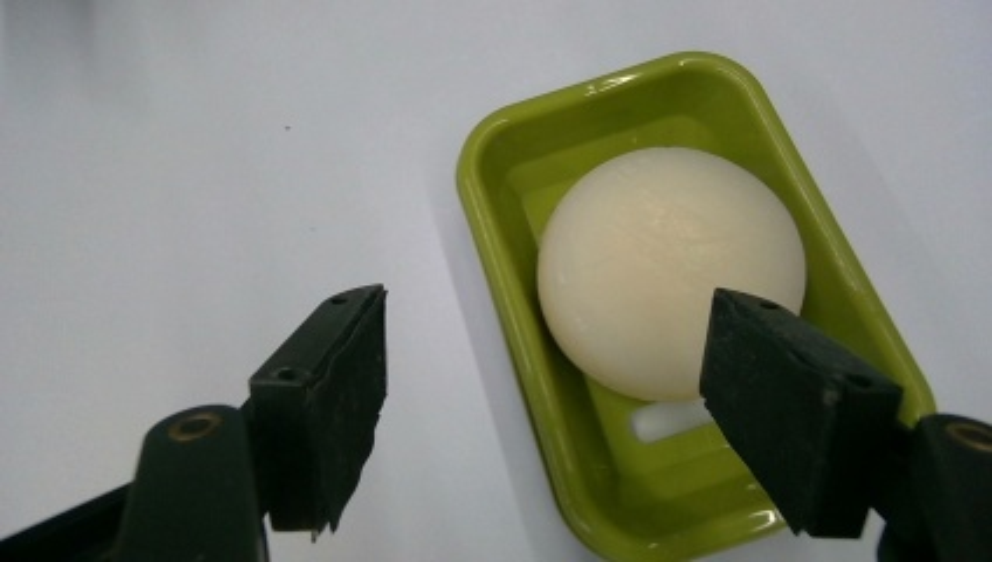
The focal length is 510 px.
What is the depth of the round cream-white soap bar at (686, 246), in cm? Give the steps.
Real size: about 6.5 cm
Edge pixels: (564, 352), (759, 184)
Size in the image = sqrt((759 - 564)^2 + (352 - 184)^2) = 257 px
Depth = focal length * real size / size in the image = 510 * 6.5 / 257 = 12.9 cm
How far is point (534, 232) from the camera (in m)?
0.168
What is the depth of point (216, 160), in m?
0.203
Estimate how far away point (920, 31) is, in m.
0.187
